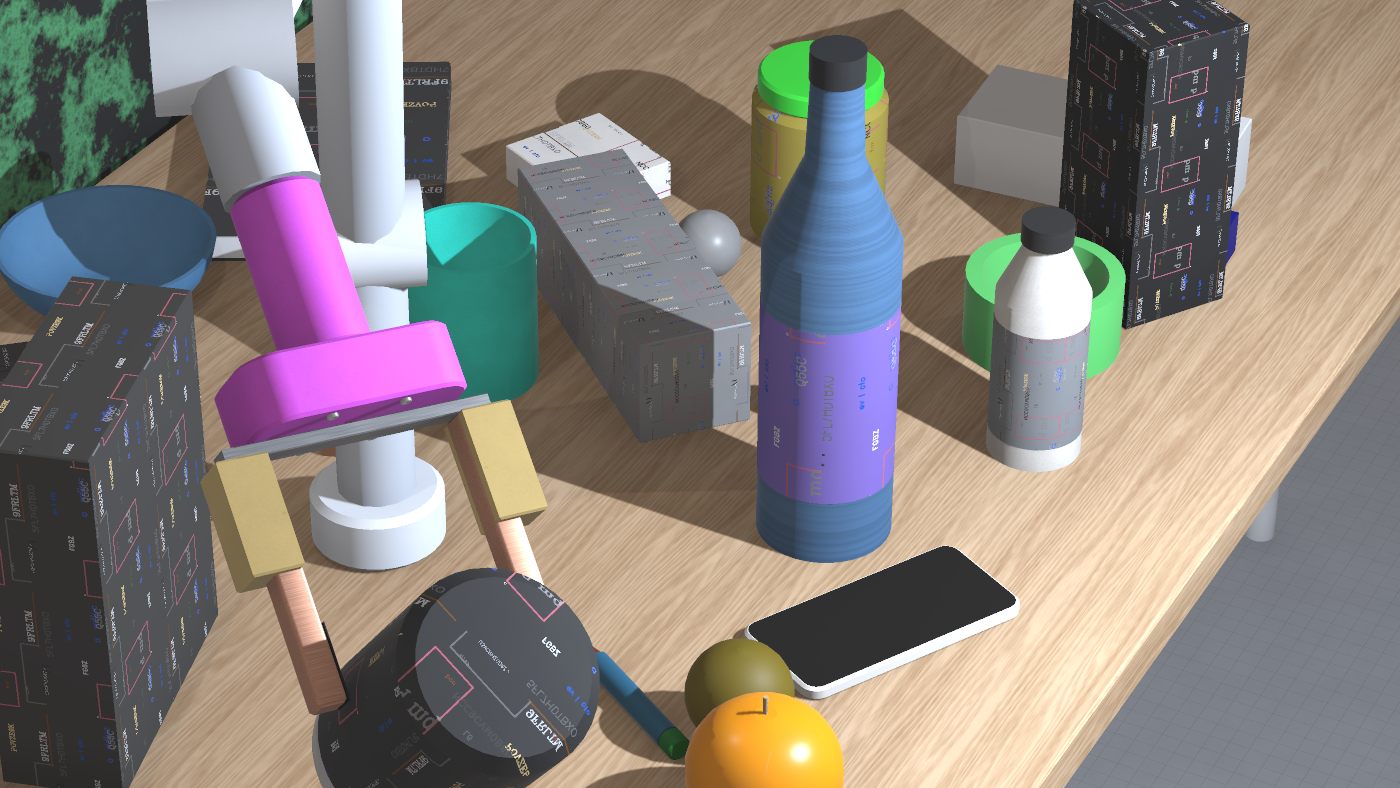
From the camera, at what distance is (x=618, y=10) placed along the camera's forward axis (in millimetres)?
2582

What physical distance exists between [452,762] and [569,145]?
3.147ft

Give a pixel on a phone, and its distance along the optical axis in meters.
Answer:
(884, 620), 1.992 meters

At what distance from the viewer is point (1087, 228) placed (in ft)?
7.389

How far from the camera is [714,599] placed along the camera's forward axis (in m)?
2.020

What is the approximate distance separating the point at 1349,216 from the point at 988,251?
0.274 metres

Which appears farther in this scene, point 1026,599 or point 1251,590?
point 1251,590

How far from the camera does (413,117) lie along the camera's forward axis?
2418mm

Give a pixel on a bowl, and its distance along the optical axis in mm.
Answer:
[105,241], 2297 mm

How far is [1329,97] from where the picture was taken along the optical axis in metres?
2.487

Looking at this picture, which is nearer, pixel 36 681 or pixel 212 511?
pixel 212 511

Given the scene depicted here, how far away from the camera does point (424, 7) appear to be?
2584mm

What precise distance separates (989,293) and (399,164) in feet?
1.438

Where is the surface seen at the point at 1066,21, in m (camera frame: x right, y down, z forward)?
(0.254, -0.258, 2.573)

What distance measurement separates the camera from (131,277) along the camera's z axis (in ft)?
7.484

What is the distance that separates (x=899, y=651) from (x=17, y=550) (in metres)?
0.472

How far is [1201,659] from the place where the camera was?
3323 millimetres

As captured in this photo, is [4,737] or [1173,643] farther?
[1173,643]

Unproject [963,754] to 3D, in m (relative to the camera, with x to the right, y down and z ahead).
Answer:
(0.136, 0.186, 1.912)
